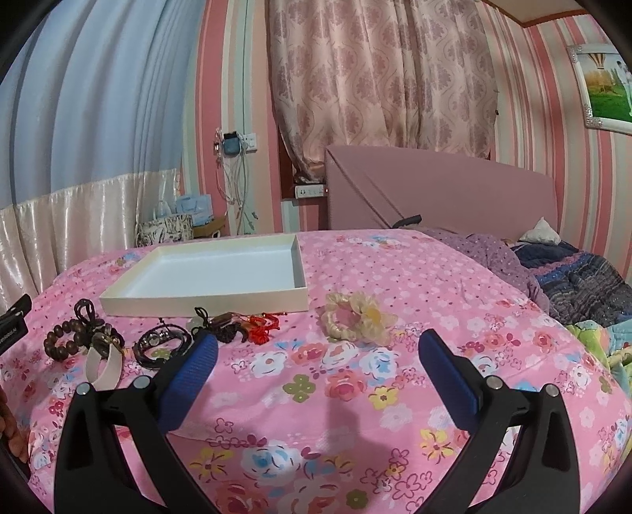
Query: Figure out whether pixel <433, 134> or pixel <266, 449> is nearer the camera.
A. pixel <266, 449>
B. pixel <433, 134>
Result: A. pixel <266, 449>
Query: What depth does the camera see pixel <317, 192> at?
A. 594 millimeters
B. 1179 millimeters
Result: B. 1179 millimeters
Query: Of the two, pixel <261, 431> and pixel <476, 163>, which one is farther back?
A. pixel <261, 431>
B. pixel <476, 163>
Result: B. pixel <476, 163>
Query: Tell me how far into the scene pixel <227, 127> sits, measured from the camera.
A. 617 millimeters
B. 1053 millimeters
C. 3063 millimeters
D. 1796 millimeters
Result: B. 1053 millimeters
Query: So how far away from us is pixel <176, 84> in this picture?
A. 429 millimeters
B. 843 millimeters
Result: B. 843 millimeters
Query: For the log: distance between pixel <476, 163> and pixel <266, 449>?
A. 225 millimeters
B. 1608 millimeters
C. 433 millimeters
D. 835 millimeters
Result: B. 1608 millimeters
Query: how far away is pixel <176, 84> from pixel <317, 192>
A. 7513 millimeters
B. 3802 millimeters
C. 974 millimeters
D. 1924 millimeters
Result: C. 974 millimeters
